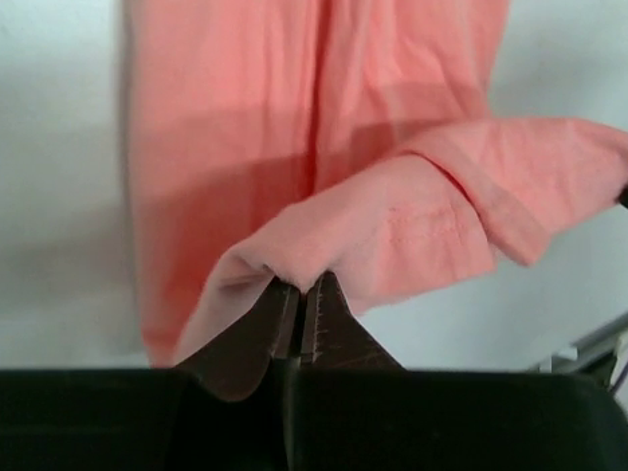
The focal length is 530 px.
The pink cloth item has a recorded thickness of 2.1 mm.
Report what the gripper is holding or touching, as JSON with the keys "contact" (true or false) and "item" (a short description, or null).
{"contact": true, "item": "pink fabric"}
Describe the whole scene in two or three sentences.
A dark gripper reaches in from the bottom of the view and pinches a piece of pink cloth, which looks like a garment. The cloth is partly spread out and partly folded over a pale, plain surface. Some blurry dark and light items are visible at the lower right edge.
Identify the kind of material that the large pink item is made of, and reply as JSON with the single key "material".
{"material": "fabric"}
Roughly how much farther back than the point at (124, 242) is the point at (528, 14)? Answer in m.
0.076
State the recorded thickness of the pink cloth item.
The recorded thickness of the pink cloth item is 2.1 mm.
Work out how far the point at (232, 346) is from the camera's viewpoint. Answer in m.
0.091
Along the viewing direction, how far away is the pink shirt seen at (311, 57)? Answer in m.
0.230
